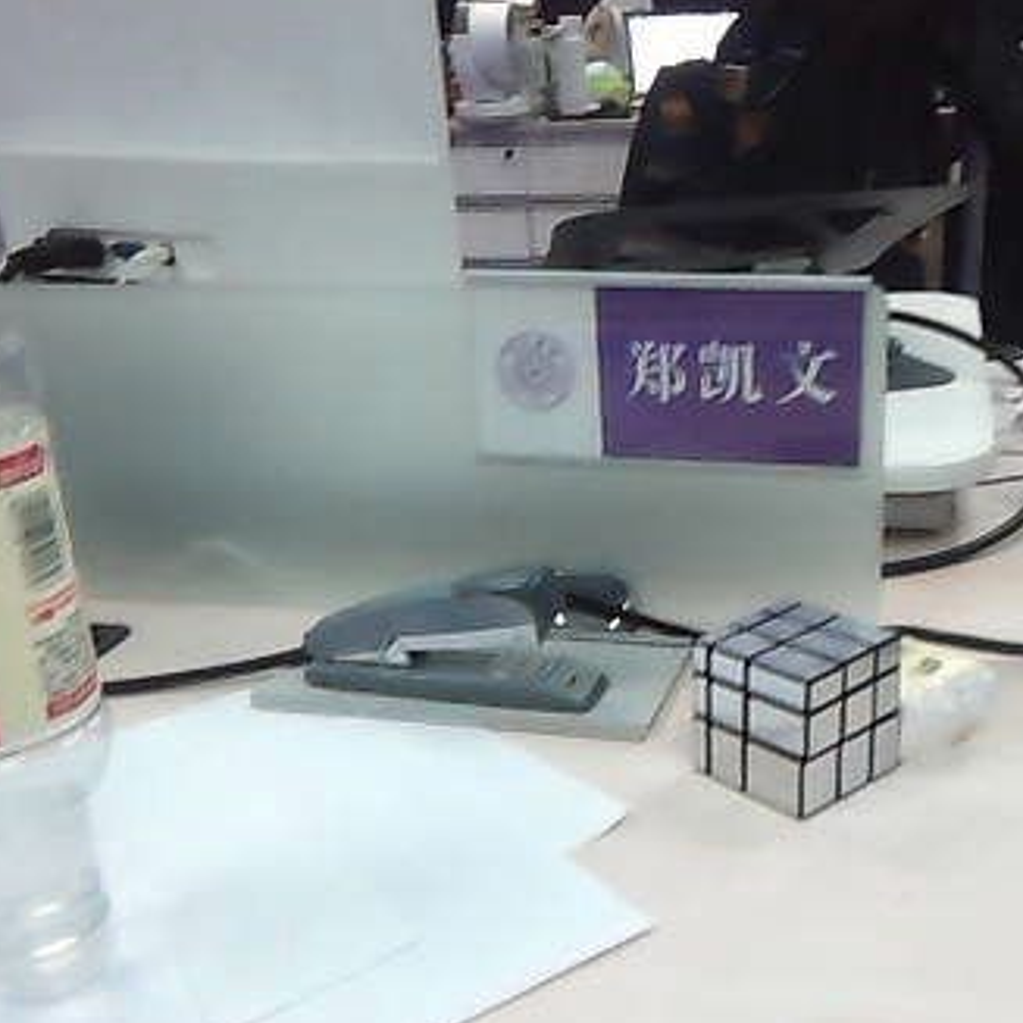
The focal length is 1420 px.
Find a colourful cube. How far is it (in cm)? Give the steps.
Pixel: (796, 680)
Edges: (696, 708), (899, 708)
Size in pixels = 899 - 696 = 203 px
True size ~ 7.8 cm
Distance = focal length * true size / size in pixels = 1420 * 7.8 / 203 = 54.6 cm
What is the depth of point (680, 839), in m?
0.515
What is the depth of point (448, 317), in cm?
65.1
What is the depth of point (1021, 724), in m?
0.587
